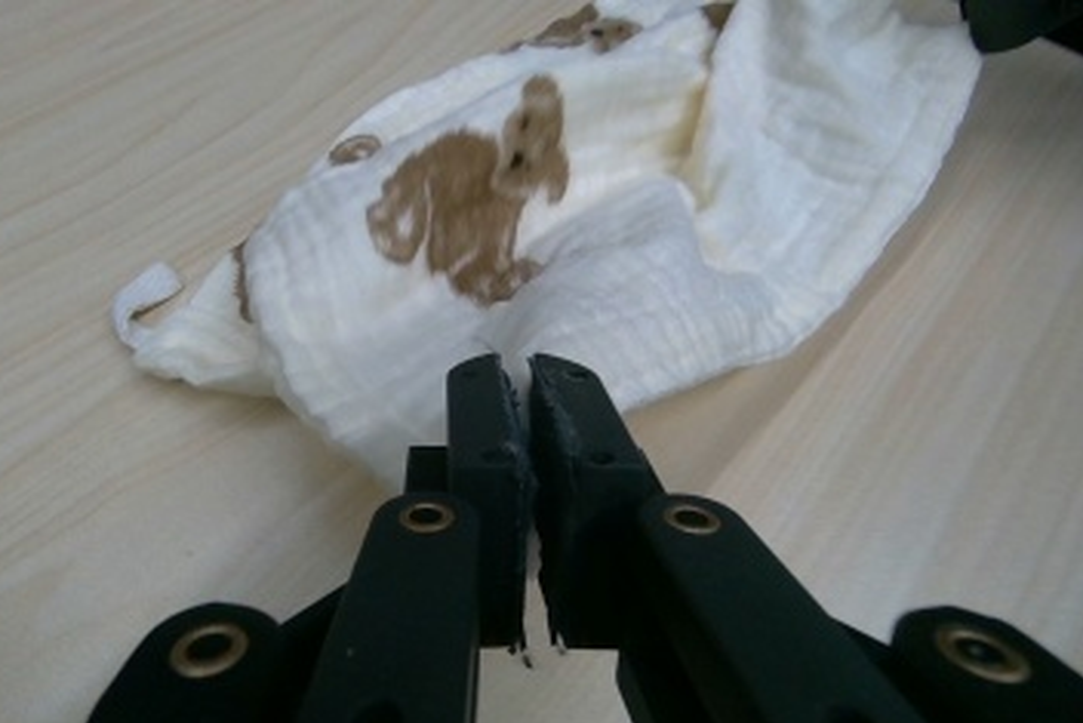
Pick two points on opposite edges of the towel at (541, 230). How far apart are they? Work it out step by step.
True size ≈ 27.0 cm
Edge pixels: (148, 369), (975, 77)
Size in pixels = √((975 − 148)² + (369 − 77)²) = 877 px
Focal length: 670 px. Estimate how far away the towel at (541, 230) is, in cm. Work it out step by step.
Depth = focal length × true size ÷ size in pixels = 670 × 27.0 ÷ 877 = 20.6 cm
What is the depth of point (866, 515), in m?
0.174
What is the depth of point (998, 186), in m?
0.246
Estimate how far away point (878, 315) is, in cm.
21.0
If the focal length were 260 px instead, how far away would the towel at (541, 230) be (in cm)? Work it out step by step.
Depth = focal length × true size ÷ size in pixels = 260 × 27.0 ÷ 877 = 8.0 cm
